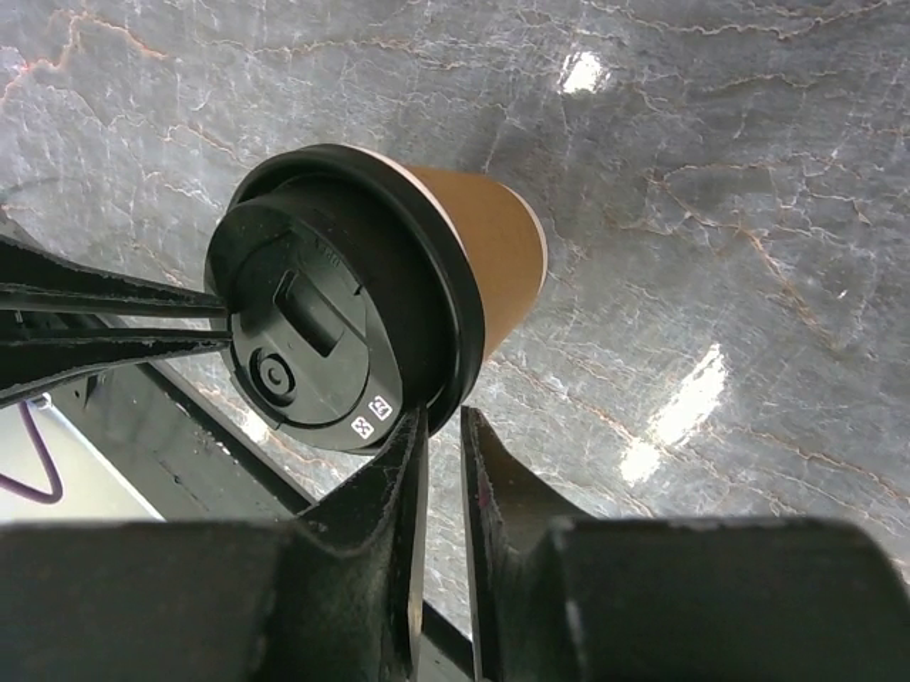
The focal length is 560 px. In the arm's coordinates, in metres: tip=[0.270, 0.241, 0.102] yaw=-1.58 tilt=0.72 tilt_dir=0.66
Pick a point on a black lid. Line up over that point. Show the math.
Black lid: at (343, 276)
Where the gripper would land: (555, 330)
Error right in the image ≈ -0.014 m
Error up in the image ≈ 0.041 m
Image right, in the arm's axes = (cos(yaw), sin(yaw)) = (cos(-1.58), sin(-1.58)) = (-0.009, -1.000)
Image up, in the arm's axes = (-sin(yaw), cos(yaw)) = (1.000, -0.009)
Move = error right × image right + error up × image up = -0.014 × (-0.009, -1.000) + 0.041 × (1.000, -0.009) = (0.041, 0.014) m
New position = tip + move = (0.270, 0.241) + (0.041, 0.014) = (0.311, 0.255) m
Length of the move = √(0.041² + 0.014²) = 0.043 m
Already lined up (within 0.02 m)? 0.043 ≥ 0.02, so no
